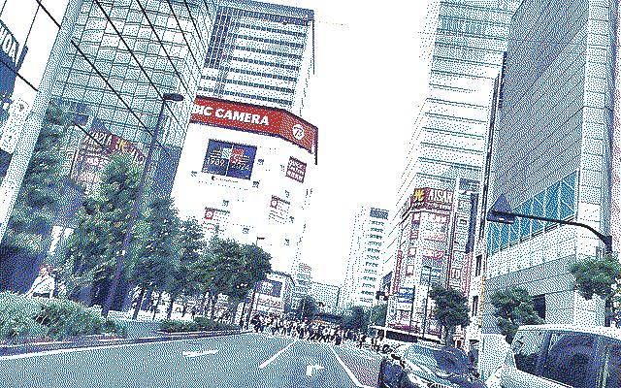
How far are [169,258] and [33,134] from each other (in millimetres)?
18263

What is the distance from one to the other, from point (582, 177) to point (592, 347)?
34.8 meters

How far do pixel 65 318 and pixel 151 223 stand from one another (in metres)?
18.5

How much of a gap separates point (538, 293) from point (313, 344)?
61.4 ft

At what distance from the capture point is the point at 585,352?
21.5ft

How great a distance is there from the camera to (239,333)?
1874 inches

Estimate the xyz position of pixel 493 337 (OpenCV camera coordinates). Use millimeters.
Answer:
(17363, 13586, 49531)

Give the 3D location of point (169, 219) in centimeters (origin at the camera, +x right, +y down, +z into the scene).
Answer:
(-978, 178, 3616)

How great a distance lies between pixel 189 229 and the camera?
45156mm

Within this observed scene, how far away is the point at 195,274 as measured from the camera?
151 feet

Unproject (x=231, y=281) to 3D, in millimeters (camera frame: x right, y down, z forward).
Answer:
(-7161, 7952, 47250)

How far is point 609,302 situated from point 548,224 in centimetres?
2117

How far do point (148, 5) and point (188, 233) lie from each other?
18577 mm

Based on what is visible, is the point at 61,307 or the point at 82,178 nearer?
the point at 61,307

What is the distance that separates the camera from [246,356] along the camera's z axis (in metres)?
19.1

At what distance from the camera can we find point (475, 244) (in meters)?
63.8

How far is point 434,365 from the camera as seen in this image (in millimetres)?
10758

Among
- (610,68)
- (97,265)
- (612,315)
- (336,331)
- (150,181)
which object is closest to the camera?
(612,315)

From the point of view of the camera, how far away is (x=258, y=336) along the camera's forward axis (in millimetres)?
47562

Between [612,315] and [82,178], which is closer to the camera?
[612,315]

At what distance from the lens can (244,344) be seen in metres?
27.8

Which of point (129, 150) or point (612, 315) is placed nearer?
point (612, 315)

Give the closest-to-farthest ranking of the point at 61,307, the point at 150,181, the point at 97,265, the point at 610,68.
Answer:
the point at 61,307 < the point at 97,265 < the point at 150,181 < the point at 610,68
